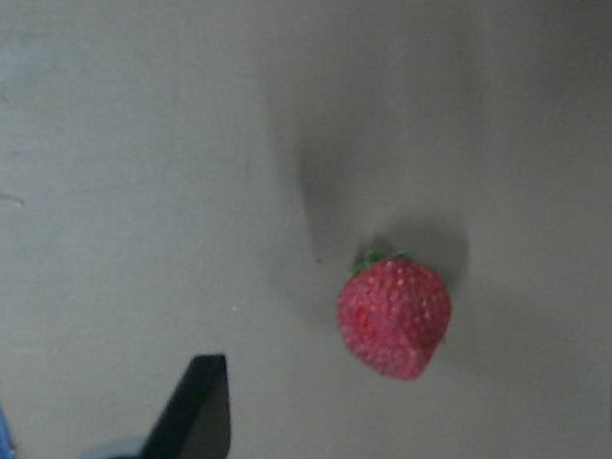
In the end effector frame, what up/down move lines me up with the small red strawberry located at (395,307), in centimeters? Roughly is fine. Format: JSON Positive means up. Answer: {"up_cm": 1}
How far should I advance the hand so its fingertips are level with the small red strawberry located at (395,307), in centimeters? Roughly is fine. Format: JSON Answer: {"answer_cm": 1}
